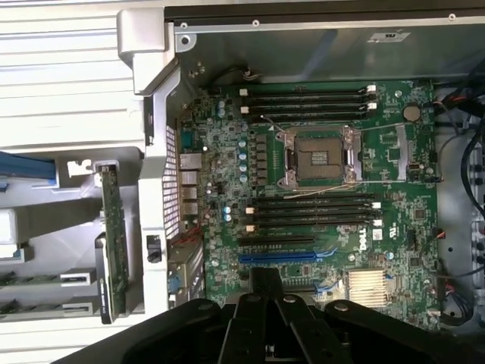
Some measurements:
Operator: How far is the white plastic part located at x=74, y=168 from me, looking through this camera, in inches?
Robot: roughly 10.0 in
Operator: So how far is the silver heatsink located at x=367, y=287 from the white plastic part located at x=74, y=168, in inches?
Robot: roughly 13.3 in
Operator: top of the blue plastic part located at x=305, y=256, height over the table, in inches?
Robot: roughly 0.7 in
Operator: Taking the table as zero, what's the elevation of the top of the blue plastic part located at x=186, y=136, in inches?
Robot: roughly 1.0 in
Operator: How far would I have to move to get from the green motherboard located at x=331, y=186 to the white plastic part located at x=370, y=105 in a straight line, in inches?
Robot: roughly 4.0 in
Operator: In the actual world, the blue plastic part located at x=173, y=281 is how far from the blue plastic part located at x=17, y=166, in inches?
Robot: roughly 7.6 in
